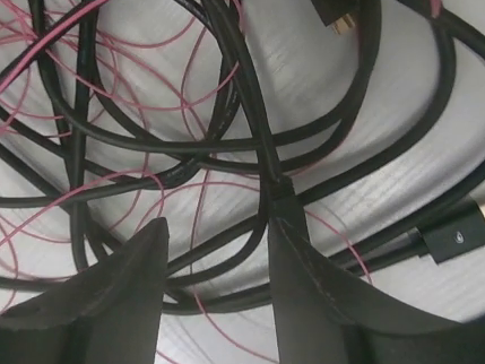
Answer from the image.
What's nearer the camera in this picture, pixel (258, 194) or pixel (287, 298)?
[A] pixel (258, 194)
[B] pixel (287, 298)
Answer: B
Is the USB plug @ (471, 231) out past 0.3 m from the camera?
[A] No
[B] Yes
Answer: A
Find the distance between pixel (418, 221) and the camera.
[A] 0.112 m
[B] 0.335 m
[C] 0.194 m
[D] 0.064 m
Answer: C
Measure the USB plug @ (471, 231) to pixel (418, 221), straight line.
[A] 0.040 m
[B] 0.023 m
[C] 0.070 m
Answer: B
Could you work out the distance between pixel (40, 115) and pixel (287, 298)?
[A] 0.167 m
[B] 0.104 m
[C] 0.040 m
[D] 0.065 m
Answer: A
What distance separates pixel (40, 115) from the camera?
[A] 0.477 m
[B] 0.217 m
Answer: B
